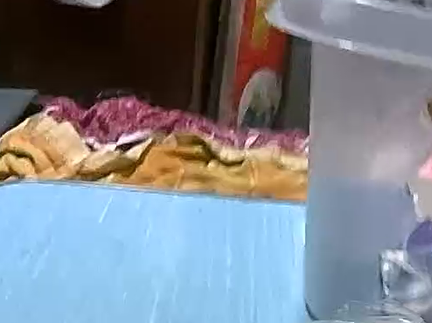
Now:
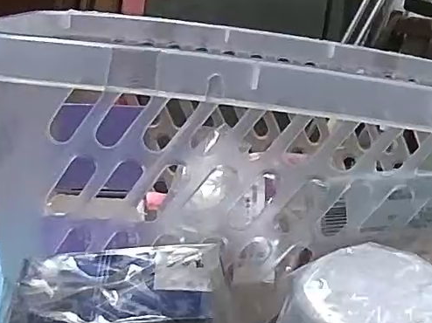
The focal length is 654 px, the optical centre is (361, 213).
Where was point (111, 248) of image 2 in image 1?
out of view
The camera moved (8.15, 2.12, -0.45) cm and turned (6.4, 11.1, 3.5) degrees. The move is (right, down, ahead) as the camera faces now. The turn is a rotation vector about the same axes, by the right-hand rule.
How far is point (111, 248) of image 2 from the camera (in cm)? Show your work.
Same point in image 1: out of view, so can't triangulate
Estimated depth ≈ 22.0 cm
